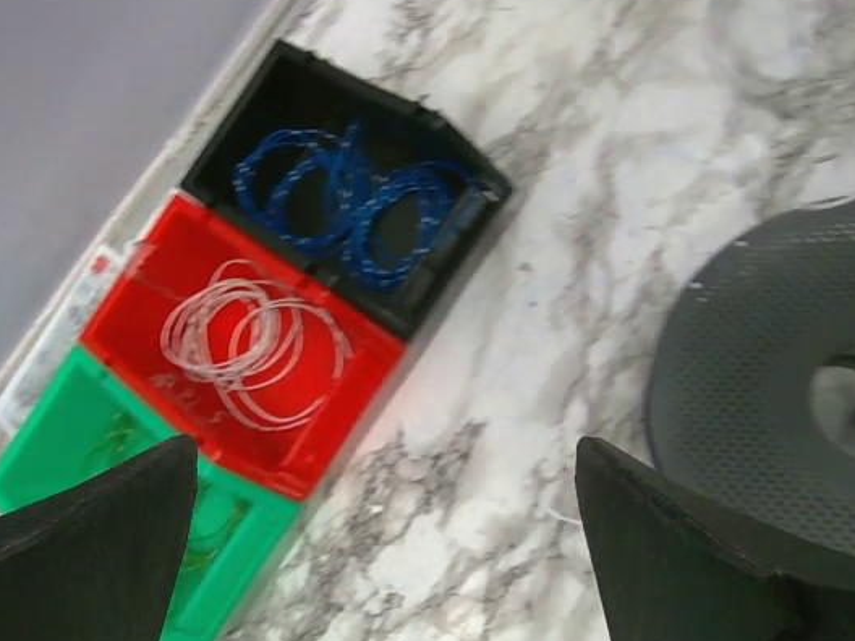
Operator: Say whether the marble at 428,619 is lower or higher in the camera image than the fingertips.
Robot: lower
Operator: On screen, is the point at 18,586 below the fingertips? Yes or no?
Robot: yes
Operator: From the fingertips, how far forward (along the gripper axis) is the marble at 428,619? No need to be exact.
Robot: around 5 centimetres
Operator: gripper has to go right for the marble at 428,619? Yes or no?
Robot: yes
